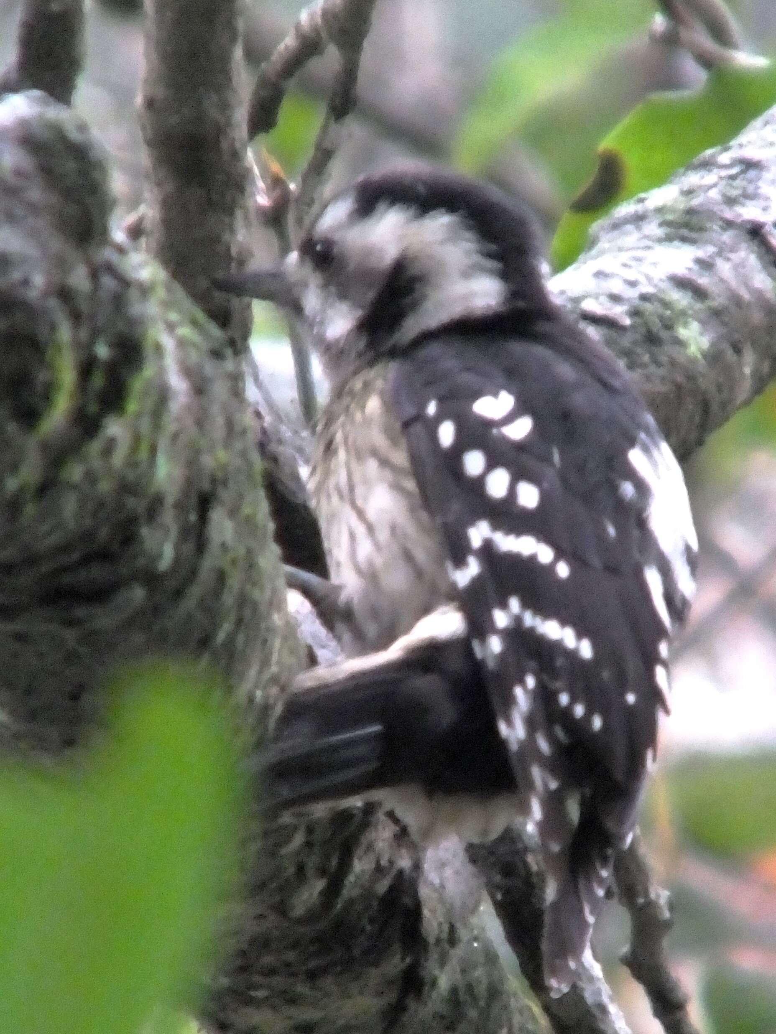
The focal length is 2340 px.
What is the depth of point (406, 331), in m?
0.330
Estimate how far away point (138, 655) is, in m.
0.205
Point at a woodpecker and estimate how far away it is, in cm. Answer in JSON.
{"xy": [482, 541], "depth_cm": 27.9}
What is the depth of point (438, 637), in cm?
27.2
